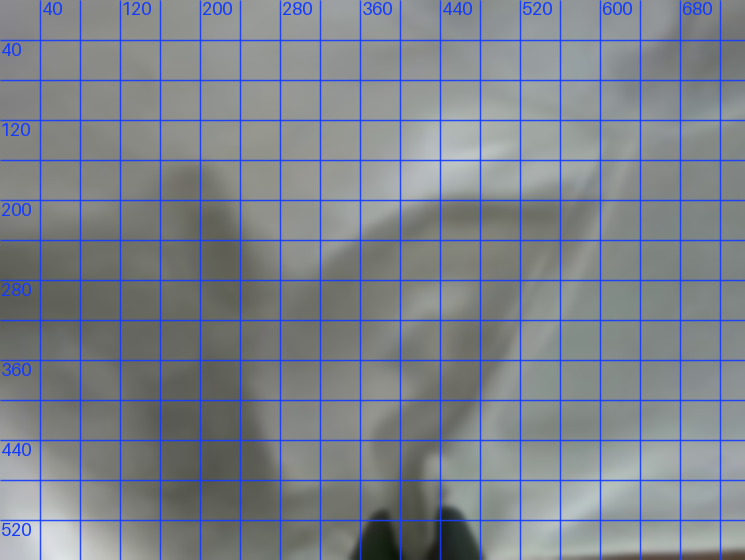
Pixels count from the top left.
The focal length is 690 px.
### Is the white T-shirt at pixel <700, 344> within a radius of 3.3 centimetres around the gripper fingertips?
nope

